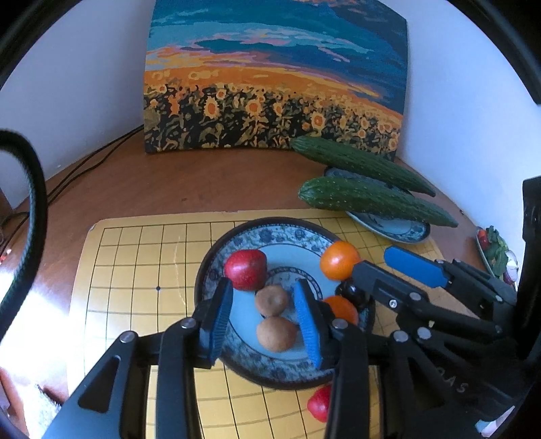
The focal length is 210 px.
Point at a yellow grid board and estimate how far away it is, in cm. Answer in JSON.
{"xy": [128, 256], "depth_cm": 16.0}
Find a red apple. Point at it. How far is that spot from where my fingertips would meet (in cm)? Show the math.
Where the fingertips would meet: at (261, 283), depth ~ 13.1 cm
Red apple: at (245, 267), depth ~ 14.2 cm
Ahead = object depth - fingertip depth = 14.2 - 13.1 = 1.1 cm
Right of the fingertips ~ -1.1 cm
Down from the fingertips ~ -0.9 cm
Total distance = sqrt(ahead**2 + right**2 + down**2) = sqrt(1.1**2 + (-1.1)**2 + (-0.9)**2) = 1.8 cm
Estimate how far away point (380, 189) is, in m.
0.189
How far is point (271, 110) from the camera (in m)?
0.275
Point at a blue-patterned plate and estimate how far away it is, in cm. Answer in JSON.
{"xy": [293, 246], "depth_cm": 19.1}
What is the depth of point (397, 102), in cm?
29.8
